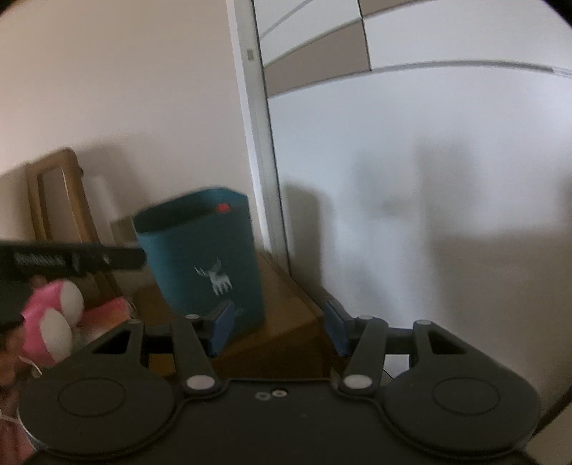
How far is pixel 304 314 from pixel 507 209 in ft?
1.441

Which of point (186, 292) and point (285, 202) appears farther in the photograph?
point (285, 202)

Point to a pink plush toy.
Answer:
(53, 322)

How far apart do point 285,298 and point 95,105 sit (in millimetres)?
761

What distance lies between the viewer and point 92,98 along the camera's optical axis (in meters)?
0.512

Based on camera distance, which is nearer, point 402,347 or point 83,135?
point 402,347

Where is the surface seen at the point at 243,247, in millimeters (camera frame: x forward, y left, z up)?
(442, 67, -3)

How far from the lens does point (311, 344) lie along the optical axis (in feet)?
1.824

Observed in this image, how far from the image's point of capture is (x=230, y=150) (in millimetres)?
734

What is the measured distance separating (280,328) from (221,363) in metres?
0.142

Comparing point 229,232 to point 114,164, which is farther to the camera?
point 114,164

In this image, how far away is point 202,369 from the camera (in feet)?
0.203

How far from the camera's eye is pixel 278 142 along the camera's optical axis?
0.662 metres

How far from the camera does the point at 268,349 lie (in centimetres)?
51.3

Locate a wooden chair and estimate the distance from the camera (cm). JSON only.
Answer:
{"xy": [79, 194], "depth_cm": 51.1}

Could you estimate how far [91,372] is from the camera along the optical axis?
0.050 meters

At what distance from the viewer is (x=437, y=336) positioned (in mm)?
78

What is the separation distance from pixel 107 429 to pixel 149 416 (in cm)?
1.0

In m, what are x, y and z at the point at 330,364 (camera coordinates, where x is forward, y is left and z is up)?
(0.605, -0.119, -0.297)
